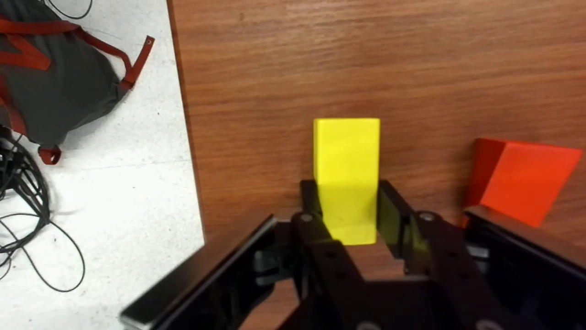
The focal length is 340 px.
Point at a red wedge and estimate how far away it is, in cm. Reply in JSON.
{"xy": [526, 179], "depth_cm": 14.0}
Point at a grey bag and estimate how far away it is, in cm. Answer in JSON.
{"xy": [73, 82], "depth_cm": 80.0}
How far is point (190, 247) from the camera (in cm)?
97.7
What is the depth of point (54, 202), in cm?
101.5
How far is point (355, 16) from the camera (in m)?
0.157
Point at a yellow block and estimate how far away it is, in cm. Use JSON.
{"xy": [347, 167], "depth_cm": 15.9}
